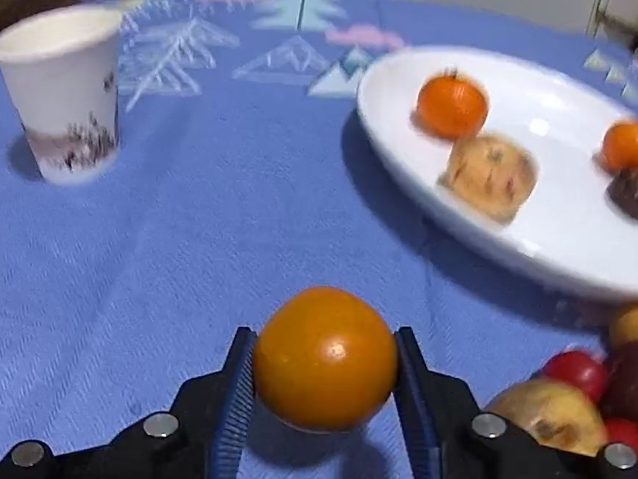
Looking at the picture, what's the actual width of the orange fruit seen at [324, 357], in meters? 0.036 meters.
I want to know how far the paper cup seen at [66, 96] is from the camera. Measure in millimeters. 188 millimeters.
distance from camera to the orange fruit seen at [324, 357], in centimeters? 10.0 centimeters.
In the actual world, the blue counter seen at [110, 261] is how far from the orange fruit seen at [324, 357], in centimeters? 13.0 centimeters.
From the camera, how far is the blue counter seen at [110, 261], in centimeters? 18.7 centimeters.
